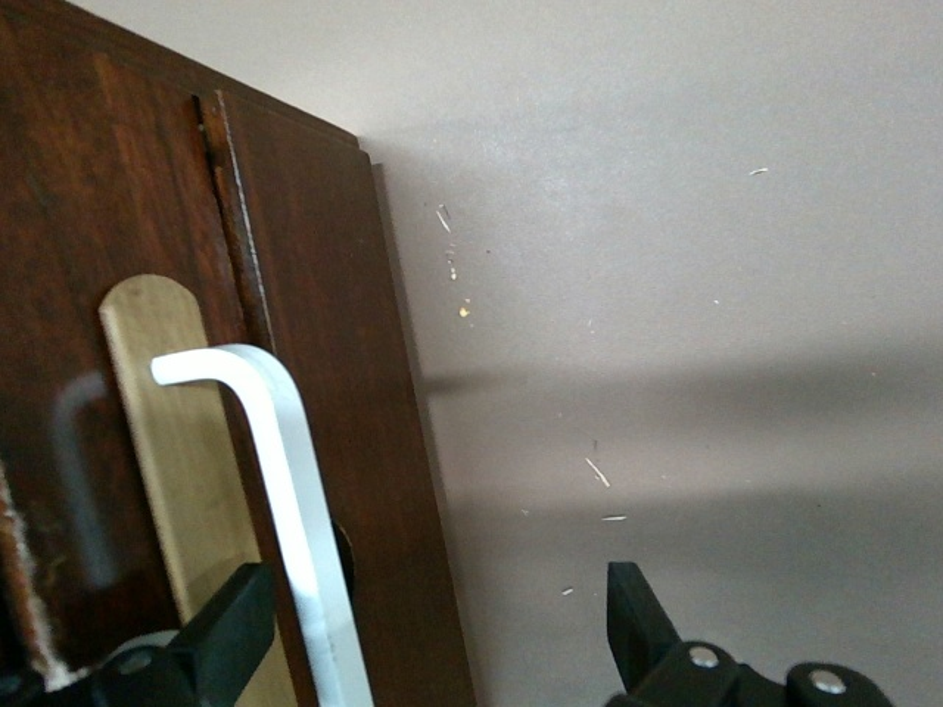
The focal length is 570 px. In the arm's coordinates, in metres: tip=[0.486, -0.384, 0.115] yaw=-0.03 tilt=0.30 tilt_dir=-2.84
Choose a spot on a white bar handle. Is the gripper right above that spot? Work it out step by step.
White bar handle: pixel (257, 376)
Where the gripper would land: (526, 441)
Error right in the picture: about -0.034 m
Error up in the picture: about 0.063 m
Picture right, in the arm's axes = (cos(yaw), sin(yaw)) = (cos(-0.03), sin(-0.03)) = (1.000, -0.030)
Picture up, in the arm's axes = (-sin(yaw), cos(yaw)) = (0.030, 1.000)
Move = error right * picture right + error up * picture up = -0.034 * (1.000, -0.030) + 0.063 * (0.030, 1.000) = (-0.032, 0.064) m
Goal = tip + move = (0.486, -0.384) + (-0.032, 0.064) = (0.454, -0.320) m
Distance to move = sqrt((-0.032)^2 + 0.064^2) = 0.072 m
Lined up (within 0.02 m)? 0.072 >= 0.02, so no
